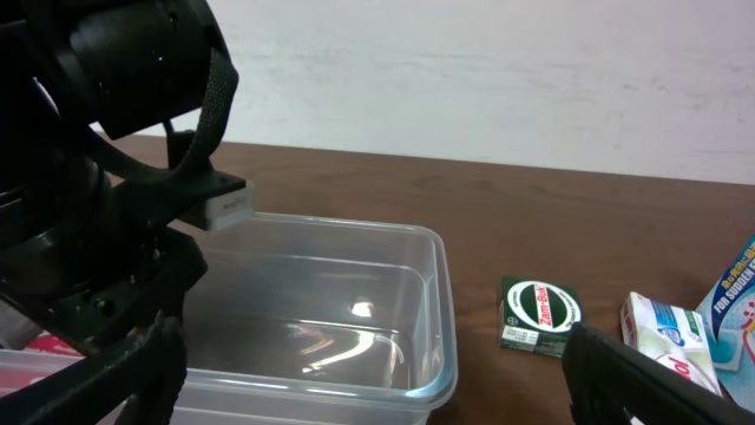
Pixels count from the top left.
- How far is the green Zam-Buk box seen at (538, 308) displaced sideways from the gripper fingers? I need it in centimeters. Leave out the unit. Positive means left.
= -12.9
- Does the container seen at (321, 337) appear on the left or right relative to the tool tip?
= left
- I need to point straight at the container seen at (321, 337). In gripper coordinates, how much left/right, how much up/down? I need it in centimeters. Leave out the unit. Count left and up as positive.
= (4.2, -14.2)
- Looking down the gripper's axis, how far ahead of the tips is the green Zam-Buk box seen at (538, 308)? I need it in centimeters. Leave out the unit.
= 17.1
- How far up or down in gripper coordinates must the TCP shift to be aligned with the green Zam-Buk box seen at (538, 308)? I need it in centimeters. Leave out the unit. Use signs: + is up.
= -12.4
